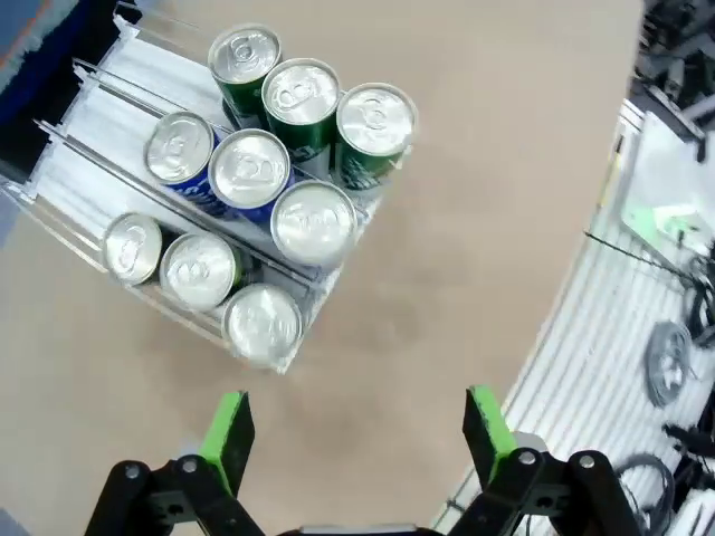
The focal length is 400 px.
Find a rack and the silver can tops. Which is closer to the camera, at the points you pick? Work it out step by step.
Rack: pixel (91, 146), depth ≈ 36.2 cm
Silver can tops: pixel (242, 168), depth ≈ 23.7 cm
Compare the depths: 23.7 < 36.2
Closer to the camera: silver can tops
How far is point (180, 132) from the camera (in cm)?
23.7
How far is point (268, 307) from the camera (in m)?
0.253
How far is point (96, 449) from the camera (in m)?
0.355
